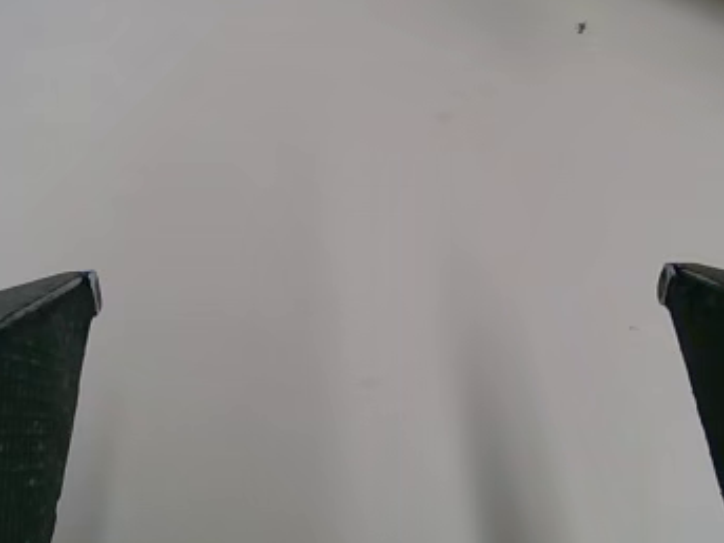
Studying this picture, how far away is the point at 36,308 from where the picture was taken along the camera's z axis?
0.084m

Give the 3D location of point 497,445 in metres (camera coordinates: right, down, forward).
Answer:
(0.027, 0.034, 0.165)

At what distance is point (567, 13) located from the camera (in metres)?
0.264

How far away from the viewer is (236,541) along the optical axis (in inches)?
6.05

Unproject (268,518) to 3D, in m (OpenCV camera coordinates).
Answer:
(-0.018, 0.046, 0.157)

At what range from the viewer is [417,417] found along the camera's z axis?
0.559ft

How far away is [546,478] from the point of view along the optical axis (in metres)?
0.160

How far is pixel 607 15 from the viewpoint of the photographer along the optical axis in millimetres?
261

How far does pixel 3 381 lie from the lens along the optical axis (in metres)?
0.075

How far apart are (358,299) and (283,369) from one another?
25 millimetres

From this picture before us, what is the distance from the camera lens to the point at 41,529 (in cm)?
8.2

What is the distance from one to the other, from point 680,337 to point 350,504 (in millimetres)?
81

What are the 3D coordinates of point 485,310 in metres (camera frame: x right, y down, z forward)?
(0.027, 0.008, 0.186)

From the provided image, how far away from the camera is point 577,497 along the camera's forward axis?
0.156 meters
